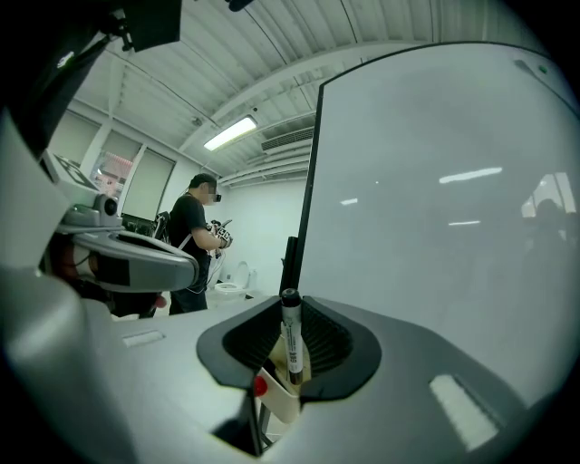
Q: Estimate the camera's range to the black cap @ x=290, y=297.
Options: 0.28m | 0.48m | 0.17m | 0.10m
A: 0.10m
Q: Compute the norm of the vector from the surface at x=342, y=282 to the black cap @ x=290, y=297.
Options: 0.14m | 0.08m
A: 0.14m
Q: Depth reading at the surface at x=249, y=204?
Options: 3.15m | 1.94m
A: 3.15m
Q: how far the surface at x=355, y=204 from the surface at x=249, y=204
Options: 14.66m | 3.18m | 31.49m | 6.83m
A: 3.18m
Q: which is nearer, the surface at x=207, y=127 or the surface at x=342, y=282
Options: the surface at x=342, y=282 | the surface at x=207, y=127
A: the surface at x=342, y=282
